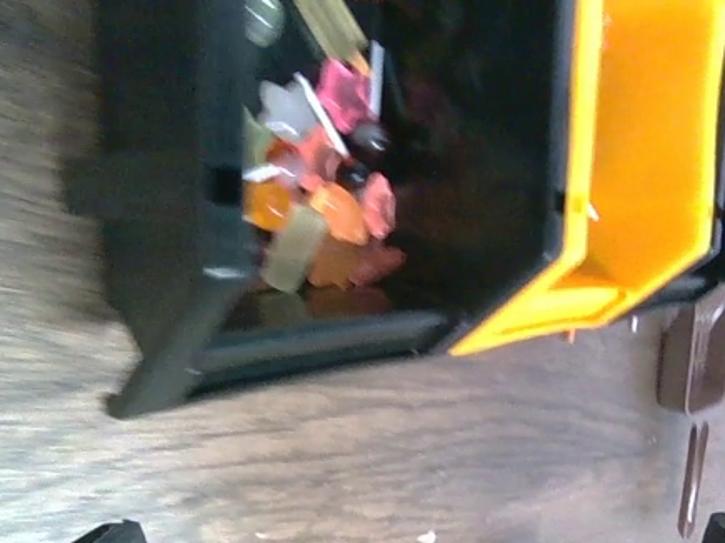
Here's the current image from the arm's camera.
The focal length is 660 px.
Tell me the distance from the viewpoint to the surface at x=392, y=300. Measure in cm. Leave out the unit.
22.1
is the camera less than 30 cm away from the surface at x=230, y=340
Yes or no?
Yes
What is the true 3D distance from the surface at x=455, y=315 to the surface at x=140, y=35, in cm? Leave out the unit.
12.3
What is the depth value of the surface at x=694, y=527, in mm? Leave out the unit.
485
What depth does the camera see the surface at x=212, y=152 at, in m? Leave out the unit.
0.120
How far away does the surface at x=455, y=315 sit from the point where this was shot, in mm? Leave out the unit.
218
